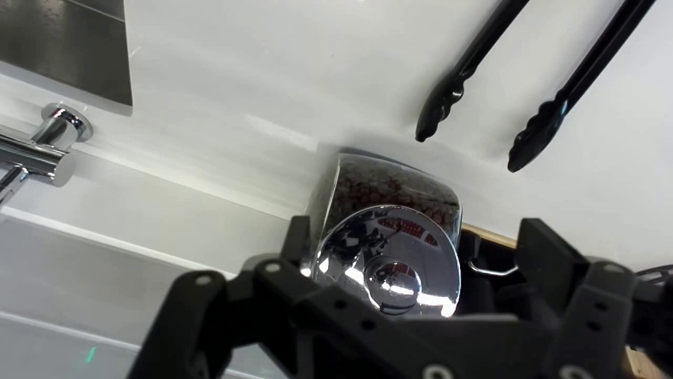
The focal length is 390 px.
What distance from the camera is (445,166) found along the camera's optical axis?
1.427ft

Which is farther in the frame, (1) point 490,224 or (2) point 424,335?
(1) point 490,224

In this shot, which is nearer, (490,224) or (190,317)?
(190,317)

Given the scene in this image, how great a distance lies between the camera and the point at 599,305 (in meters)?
0.091

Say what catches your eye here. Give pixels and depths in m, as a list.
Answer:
- lid (405,237): 0.324 m

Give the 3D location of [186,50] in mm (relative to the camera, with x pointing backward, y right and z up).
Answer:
(-366, -145, 133)

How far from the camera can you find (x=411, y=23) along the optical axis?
31.6cm

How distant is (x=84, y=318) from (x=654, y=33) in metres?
0.586

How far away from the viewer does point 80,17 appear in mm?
359

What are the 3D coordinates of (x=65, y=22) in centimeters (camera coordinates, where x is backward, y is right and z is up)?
(-36.6, -25.9, 15.9)

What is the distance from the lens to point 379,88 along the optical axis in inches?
14.48

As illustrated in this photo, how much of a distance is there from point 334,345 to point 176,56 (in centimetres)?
36.6

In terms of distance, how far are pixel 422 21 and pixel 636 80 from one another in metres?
0.189

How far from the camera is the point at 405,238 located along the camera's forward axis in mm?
324

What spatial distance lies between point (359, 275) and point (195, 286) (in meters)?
0.225

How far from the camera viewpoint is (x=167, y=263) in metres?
0.471

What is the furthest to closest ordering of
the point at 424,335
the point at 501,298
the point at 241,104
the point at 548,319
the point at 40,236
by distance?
1. the point at 501,298
2. the point at 548,319
3. the point at 40,236
4. the point at 241,104
5. the point at 424,335

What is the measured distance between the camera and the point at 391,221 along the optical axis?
324 mm
